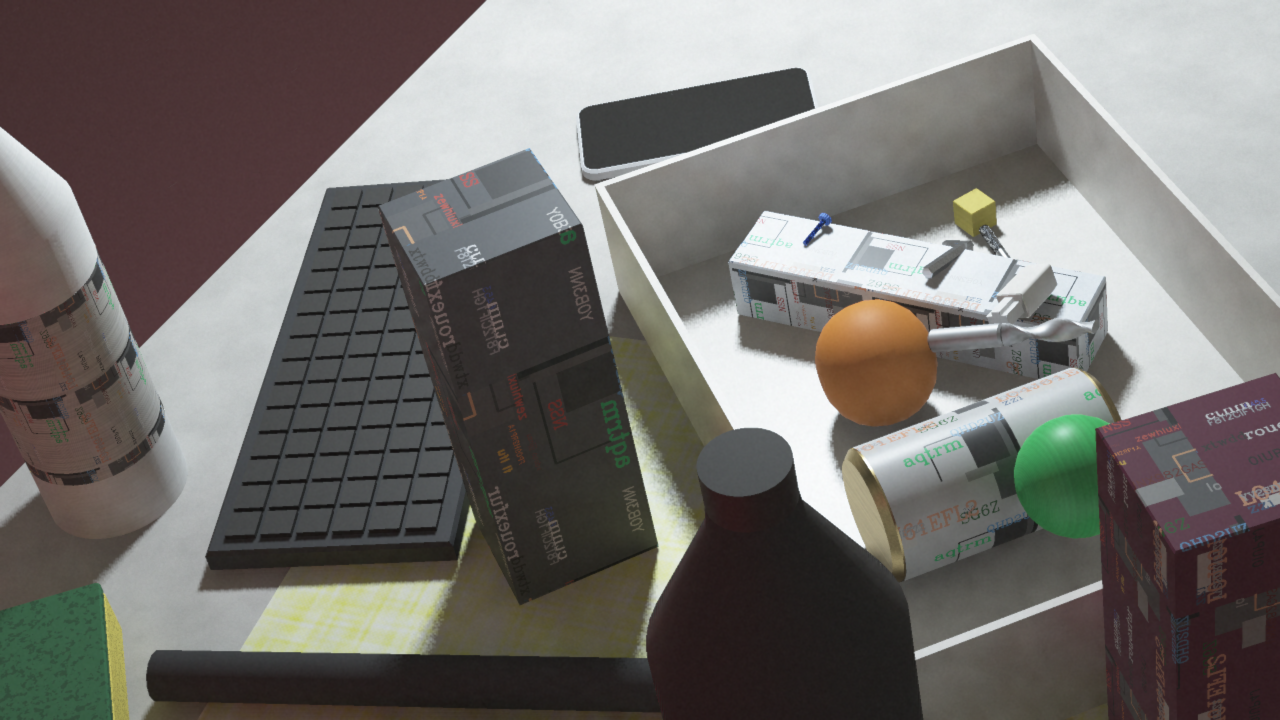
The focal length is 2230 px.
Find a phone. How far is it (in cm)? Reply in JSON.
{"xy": [685, 120], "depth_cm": 134.6}
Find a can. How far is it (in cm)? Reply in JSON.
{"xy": [958, 475], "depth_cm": 101.2}
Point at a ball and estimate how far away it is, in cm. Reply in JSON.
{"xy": [1061, 476], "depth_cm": 96.6}
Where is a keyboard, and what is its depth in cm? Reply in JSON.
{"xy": [344, 417], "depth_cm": 118.3}
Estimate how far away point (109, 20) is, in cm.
297.9
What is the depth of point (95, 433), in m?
1.125
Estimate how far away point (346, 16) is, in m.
2.885
